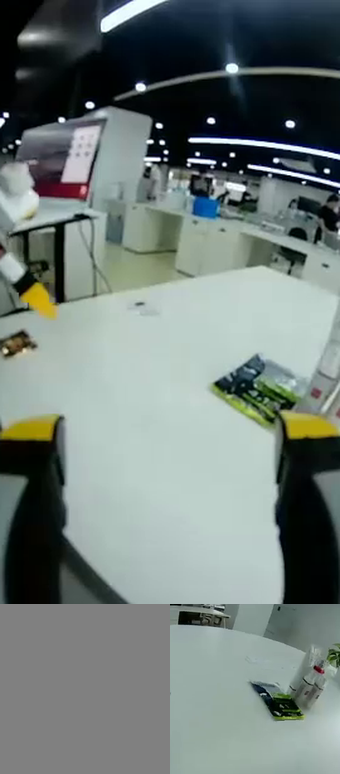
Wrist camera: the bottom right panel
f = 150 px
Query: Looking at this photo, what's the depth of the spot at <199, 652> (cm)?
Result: From the lens, the spot at <199, 652> is about 50.9 centimeters away.
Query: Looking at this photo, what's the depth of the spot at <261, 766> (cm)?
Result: From the lens, the spot at <261, 766> is about 22.4 centimeters away.
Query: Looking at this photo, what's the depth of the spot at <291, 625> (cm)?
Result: From the lens, the spot at <291, 625> is about 310.4 centimeters away.
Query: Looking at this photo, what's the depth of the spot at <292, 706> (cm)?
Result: From the lens, the spot at <292, 706> is about 41.3 centimeters away.
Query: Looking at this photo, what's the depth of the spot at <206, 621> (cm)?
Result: From the lens, the spot at <206, 621> is about 390.6 centimeters away.
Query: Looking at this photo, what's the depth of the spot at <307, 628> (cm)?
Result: From the lens, the spot at <307, 628> is about 282.0 centimeters away.
